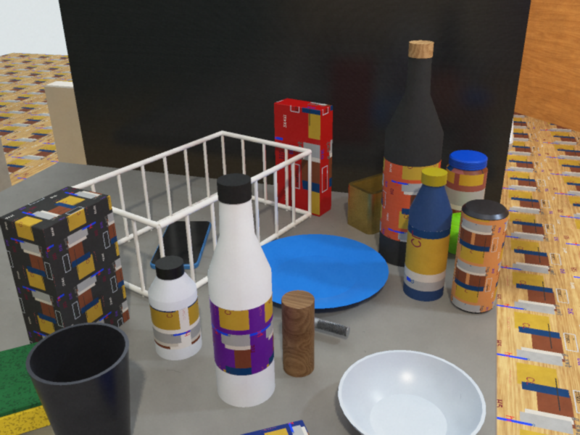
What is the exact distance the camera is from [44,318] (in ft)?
2.08

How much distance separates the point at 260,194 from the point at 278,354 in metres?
0.46

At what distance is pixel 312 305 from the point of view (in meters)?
0.59

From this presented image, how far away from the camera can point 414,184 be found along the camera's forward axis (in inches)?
30.33

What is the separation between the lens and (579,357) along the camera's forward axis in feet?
5.14

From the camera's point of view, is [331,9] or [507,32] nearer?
[507,32]

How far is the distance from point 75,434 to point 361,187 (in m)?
0.59

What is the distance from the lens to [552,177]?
8.981 ft

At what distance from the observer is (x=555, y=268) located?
1987 millimetres

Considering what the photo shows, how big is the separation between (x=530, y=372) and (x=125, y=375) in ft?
4.28

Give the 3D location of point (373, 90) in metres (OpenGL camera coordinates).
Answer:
(0.154, 0.233, -1.081)

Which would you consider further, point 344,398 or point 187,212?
point 187,212

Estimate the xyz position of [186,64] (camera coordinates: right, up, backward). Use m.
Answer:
(-0.207, 0.307, -1.172)

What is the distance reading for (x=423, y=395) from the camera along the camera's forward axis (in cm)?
58.6

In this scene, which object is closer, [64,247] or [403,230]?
[64,247]

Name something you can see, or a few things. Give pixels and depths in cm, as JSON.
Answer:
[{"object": "box", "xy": [309, 135], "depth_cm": 92.8}, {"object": "bottle", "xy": [408, 152], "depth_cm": 75.4}]

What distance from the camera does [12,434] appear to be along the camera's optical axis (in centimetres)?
54.9

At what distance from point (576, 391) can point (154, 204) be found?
1133mm
